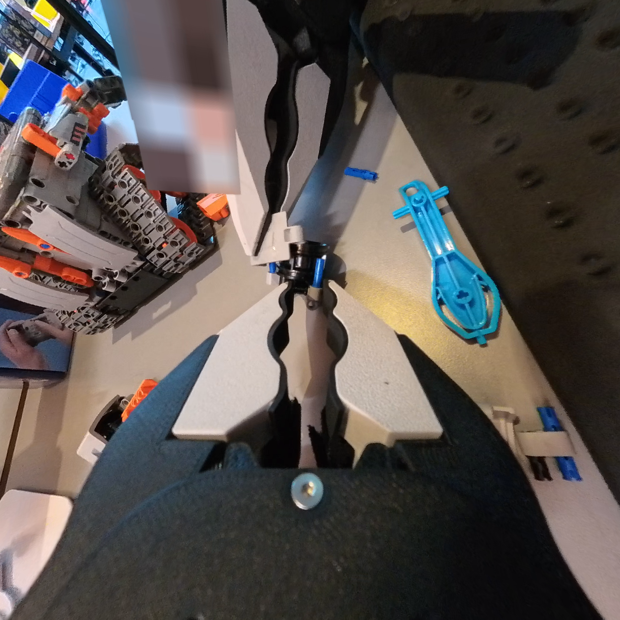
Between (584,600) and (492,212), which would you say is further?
(492,212)

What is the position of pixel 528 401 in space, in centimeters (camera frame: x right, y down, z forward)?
(8.8, 3.7, 10.5)

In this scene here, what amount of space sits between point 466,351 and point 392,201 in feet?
0.31

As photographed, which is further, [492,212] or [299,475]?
[492,212]

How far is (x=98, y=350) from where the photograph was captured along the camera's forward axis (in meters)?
0.28

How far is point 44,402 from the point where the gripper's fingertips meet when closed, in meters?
0.36

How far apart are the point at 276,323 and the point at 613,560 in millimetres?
135

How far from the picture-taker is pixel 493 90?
126 mm

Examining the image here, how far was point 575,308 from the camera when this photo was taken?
0.09 metres

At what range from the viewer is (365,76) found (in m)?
0.20

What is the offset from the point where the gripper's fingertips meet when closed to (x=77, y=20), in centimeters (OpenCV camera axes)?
(-84.7, -104.0, 79.6)

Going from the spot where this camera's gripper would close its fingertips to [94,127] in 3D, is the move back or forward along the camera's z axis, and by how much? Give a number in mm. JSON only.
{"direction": "forward", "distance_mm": 54}

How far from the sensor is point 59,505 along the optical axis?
0.739ft

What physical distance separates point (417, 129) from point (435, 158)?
0.088 ft

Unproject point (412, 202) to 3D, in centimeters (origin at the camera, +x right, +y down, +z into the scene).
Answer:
(5.3, -5.6, 13.5)

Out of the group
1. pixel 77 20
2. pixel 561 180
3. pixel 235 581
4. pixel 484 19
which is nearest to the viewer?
pixel 235 581

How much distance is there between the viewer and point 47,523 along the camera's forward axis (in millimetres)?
226

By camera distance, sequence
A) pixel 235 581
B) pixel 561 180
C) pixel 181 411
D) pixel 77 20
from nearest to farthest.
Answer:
pixel 235 581 → pixel 181 411 → pixel 561 180 → pixel 77 20

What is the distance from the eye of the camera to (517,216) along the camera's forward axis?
108 millimetres

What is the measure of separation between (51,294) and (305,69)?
0.754 feet

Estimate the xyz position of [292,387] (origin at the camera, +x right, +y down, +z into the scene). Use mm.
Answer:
(-11, 46, 157)

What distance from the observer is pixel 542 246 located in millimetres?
101

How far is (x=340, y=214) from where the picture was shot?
0.17 meters

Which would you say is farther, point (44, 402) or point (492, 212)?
point (44, 402)

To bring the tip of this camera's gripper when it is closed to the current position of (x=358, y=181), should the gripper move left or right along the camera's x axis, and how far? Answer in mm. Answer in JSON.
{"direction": "right", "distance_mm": 32}

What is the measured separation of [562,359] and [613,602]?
2.95 inches

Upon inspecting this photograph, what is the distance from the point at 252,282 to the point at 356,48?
0.675ft
